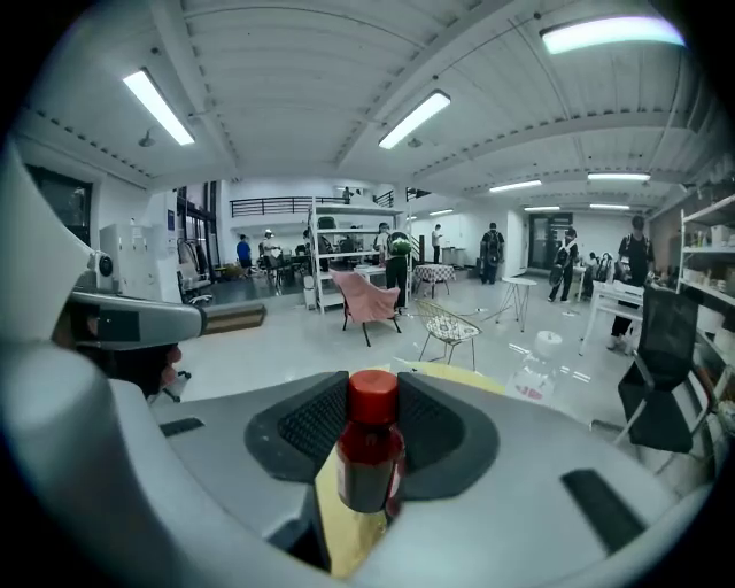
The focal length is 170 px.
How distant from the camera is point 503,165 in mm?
2636

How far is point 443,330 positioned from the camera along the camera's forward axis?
1279mm

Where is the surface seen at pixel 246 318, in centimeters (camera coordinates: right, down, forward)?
(-212.6, 52.9, 252.3)

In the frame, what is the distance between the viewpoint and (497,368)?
1.387m

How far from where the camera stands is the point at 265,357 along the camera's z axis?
1.731m

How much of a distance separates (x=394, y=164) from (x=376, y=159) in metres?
0.491

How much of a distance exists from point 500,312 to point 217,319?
4701 mm

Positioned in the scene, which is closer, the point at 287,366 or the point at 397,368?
the point at 397,368

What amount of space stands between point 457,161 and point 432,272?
229.7 cm

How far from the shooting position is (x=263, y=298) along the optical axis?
3.180m

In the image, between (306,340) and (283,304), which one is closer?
(306,340)

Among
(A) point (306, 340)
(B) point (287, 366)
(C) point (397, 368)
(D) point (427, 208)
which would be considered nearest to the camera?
(C) point (397, 368)

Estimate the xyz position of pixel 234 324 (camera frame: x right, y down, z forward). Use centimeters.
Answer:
(-219.2, 59.2, 230.7)

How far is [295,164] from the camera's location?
2854 millimetres

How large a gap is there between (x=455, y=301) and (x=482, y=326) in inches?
42.31

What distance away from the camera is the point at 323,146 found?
2471 mm

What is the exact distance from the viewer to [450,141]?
2265mm
